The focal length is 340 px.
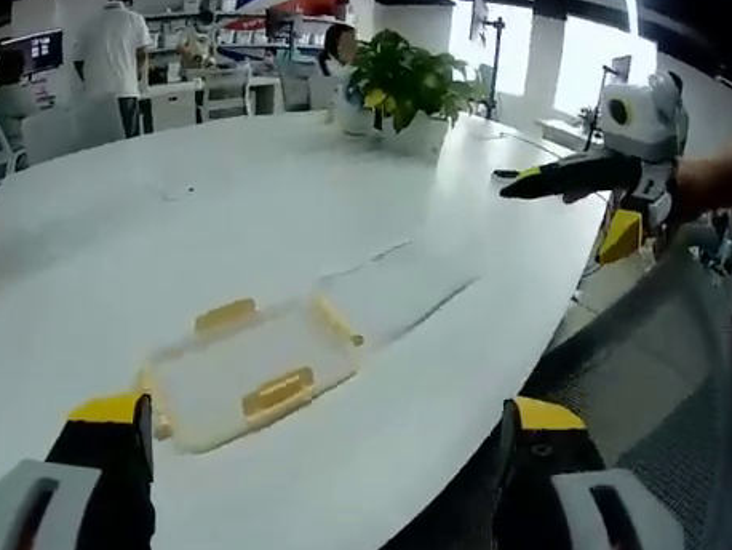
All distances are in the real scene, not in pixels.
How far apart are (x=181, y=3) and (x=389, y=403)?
6428mm

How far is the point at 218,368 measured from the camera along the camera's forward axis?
267mm

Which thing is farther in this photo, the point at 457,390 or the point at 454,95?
the point at 454,95

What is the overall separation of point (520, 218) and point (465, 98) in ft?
1.208

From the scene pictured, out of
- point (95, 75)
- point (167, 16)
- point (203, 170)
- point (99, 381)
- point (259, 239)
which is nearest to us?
point (99, 381)

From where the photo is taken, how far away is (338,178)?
65.9cm

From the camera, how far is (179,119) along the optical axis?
253.5 cm

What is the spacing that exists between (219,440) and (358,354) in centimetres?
14.5

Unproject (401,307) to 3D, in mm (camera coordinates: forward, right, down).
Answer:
(366, 39, 36)

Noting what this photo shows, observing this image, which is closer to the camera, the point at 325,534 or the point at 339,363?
the point at 325,534

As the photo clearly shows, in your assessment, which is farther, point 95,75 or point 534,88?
point 534,88

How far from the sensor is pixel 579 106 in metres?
3.832

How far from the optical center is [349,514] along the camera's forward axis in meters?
0.186

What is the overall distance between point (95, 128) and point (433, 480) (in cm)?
155.1

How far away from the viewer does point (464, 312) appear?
37.0 cm

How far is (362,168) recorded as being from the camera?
72.3cm

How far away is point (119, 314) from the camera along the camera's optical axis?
288 mm

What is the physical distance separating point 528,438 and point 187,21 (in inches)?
252.28

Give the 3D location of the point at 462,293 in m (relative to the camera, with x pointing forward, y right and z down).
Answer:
(0.399, 0.117, 0.023)

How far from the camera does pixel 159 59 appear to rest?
12.931 feet

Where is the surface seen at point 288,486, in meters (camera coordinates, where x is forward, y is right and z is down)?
(0.196, -0.049, 0.148)

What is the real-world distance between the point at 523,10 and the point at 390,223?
5.786 metres

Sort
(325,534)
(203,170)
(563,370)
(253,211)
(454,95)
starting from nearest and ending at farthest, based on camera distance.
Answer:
1. (325,534)
2. (563,370)
3. (253,211)
4. (203,170)
5. (454,95)
